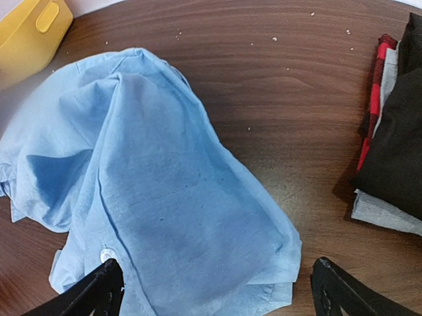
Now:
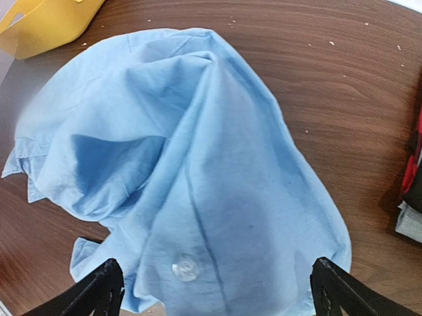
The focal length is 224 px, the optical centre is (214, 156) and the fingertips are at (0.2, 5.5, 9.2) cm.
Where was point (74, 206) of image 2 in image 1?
[44, 218]
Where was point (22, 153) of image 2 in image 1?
[2, 178]
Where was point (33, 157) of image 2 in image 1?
[12, 179]
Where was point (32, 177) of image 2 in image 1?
[12, 198]
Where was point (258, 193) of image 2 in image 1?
[178, 191]
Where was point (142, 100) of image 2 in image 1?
[73, 121]
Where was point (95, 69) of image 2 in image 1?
[52, 97]
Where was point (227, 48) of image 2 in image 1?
[156, 62]
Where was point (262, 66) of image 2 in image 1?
[204, 72]
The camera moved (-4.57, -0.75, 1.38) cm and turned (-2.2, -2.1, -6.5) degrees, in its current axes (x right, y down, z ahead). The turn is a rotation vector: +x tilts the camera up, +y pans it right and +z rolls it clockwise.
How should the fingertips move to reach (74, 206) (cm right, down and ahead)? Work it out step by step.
In image 1: (44, 218)
Lens distortion: too large to triangulate
Estimated depth ≈ 16.7 cm
Right of the camera ≈ -12.3 cm
Down from the camera ≈ 4.4 cm
From the fingertips = (right, down, depth) - fingertips = (-12.3, 4.4, 16.7) - (0.2, 5.5, 9.2) = (-12.5, -1.1, 7.5) cm
Between the fingers? no
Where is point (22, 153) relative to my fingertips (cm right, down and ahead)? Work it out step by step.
In image 1: (2, 178)
Lens distortion: too large to triangulate
Estimated depth ≈ 20.2 cm
Right of the camera ≈ -23.4 cm
Down from the camera ≈ -0.4 cm
From the fingertips = (right, down, depth) - fingertips = (-23.4, -0.4, 20.2) - (0.2, 5.5, 9.2) = (-23.6, -5.9, 11.0) cm
Between the fingers? no
